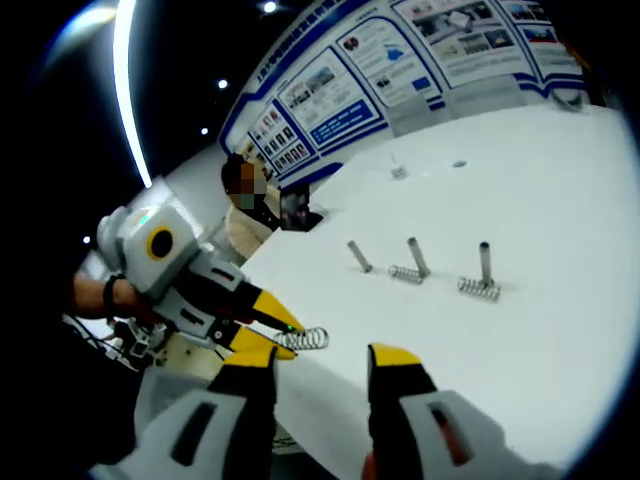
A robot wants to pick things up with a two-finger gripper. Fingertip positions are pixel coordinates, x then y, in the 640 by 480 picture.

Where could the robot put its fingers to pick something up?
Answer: [[407, 264], [431, 253]]

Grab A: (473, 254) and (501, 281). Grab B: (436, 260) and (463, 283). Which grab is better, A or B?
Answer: A

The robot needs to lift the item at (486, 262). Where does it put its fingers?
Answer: [[477, 251], [497, 285]]

